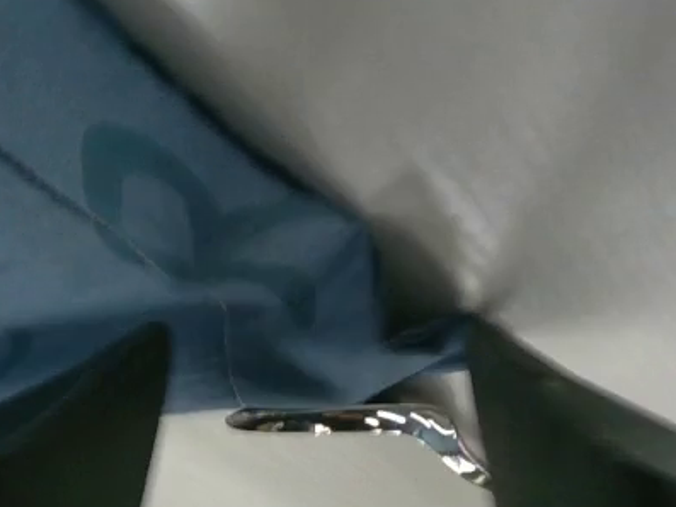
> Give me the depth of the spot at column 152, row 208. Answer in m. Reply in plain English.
The spot at column 152, row 208 lies at roughly 0.130 metres from the camera.
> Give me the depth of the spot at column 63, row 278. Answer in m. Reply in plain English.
The spot at column 63, row 278 lies at roughly 0.160 metres from the camera.
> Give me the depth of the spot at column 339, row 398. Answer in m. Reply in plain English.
The spot at column 339, row 398 lies at roughly 0.162 metres from the camera.
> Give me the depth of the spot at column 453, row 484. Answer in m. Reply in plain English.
The spot at column 453, row 484 lies at roughly 0.231 metres from the camera.
